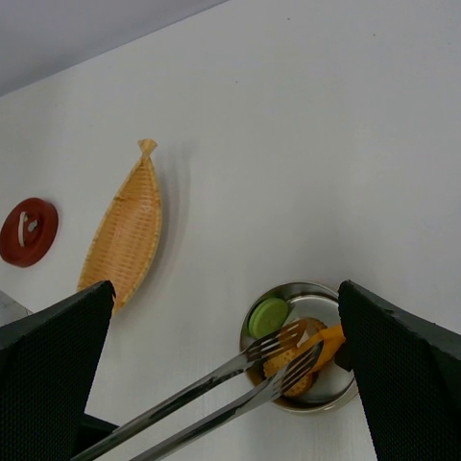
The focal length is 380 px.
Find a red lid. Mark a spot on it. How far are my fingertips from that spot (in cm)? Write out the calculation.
Where the fingertips would meet: pixel (222, 285), depth ≈ 14.9 cm
Red lid: pixel (25, 244), depth ≈ 59.1 cm
Forward = object depth - fingertip depth = 59.1 - 14.9 = 44.2 cm
Right of the fingertips ≈ -32.2 cm
Down from the fingertips ≈ -0.3 cm
Straight-line distance = √(forward² + right² + down²) = √(44.2² + (-32.2)² + (-0.3)²) = 54.7 cm
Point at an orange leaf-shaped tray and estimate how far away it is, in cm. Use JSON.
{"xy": [123, 247], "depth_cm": 50.7}
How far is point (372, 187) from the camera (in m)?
0.395
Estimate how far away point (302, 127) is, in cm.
45.9
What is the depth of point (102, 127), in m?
0.631
